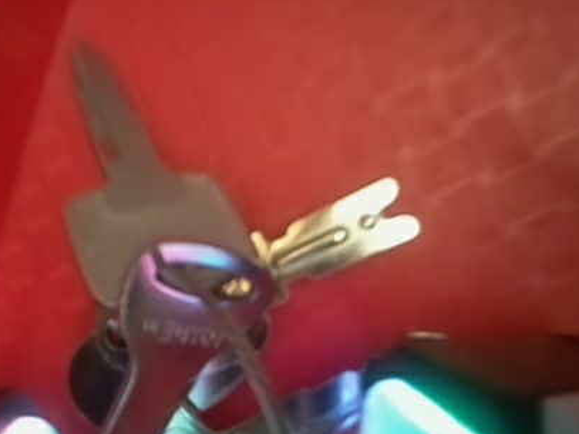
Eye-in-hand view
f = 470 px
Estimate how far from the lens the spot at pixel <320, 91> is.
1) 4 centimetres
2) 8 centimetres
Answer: 2) 8 centimetres
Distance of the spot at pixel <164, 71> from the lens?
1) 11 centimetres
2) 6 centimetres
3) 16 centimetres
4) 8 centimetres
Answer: 4) 8 centimetres
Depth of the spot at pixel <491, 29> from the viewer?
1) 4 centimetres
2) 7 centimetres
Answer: 2) 7 centimetres
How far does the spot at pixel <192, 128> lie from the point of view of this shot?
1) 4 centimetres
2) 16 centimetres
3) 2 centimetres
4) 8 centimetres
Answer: 4) 8 centimetres
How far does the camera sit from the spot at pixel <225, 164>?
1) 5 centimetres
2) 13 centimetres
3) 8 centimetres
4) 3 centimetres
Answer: 3) 8 centimetres
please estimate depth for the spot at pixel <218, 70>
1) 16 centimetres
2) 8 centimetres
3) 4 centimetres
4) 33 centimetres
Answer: 2) 8 centimetres
